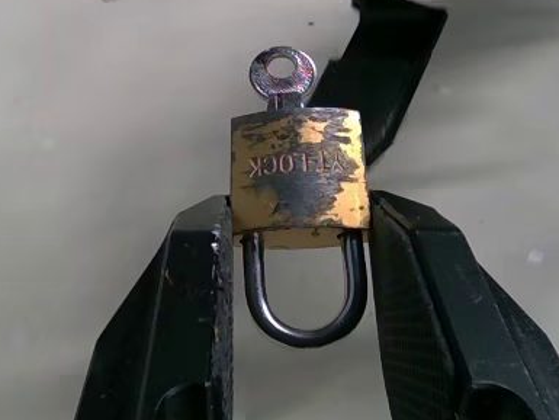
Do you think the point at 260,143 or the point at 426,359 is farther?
the point at 260,143

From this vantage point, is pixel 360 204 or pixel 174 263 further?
pixel 360 204

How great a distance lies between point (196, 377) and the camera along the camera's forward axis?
61mm

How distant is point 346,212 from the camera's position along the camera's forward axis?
0.095 meters

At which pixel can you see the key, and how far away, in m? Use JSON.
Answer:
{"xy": [280, 77], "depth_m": 0.108}

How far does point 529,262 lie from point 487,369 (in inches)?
6.22

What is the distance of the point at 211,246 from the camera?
0.078 meters

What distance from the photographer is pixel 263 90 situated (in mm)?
109

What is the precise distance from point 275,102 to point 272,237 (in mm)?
27

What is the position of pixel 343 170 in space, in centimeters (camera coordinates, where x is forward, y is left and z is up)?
(9.8, -1.1, 0.7)

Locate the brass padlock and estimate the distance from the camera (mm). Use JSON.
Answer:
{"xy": [296, 170], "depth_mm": 97}

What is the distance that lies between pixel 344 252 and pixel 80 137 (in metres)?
0.179

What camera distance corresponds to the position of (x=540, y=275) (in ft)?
0.667

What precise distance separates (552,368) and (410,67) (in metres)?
0.107

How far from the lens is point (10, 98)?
0.866 ft

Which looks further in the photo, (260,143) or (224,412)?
(260,143)

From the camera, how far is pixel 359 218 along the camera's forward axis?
95 millimetres

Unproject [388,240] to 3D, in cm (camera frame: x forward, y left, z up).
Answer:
(8.8, -1.6, -0.4)

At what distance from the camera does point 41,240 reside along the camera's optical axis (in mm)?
213
